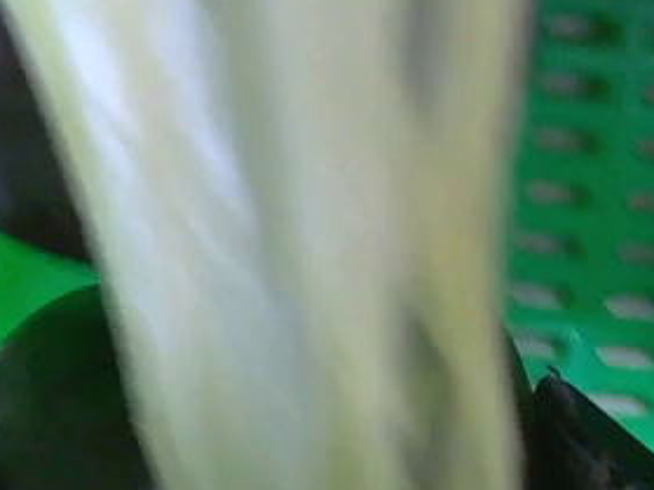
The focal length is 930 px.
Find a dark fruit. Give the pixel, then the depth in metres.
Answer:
(55, 432), 0.081 metres

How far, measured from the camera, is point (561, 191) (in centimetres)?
11.2

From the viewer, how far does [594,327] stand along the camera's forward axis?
118mm

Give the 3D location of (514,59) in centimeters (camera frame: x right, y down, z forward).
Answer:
(2.1, -2.1, 10.6)

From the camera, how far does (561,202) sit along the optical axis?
0.369 feet

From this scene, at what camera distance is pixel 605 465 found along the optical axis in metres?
0.082

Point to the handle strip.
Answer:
(275, 29)

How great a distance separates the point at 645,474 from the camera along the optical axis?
0.266 feet

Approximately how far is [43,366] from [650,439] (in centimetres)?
7.6

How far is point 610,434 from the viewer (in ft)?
0.286

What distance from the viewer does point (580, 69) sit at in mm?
107

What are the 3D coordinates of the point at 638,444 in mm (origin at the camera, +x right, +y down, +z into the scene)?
(27, 17, 86)

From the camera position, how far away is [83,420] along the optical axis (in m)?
0.082
